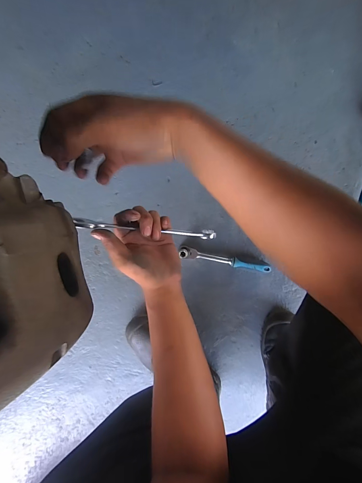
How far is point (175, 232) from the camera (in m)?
0.385
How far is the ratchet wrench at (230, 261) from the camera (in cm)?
65.8
